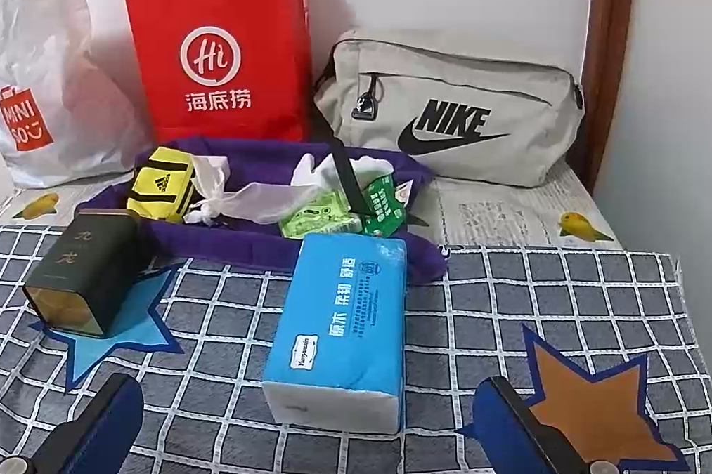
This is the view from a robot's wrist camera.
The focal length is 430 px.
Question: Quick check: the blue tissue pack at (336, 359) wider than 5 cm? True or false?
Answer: True.

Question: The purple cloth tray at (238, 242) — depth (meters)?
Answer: 0.413 m.

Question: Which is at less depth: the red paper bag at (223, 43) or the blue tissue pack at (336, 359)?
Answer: The blue tissue pack.

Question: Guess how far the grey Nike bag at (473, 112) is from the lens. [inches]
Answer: 19.4 in.

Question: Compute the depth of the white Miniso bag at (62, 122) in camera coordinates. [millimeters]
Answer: 502 mm.

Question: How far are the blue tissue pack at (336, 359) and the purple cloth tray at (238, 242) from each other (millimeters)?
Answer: 184 mm.

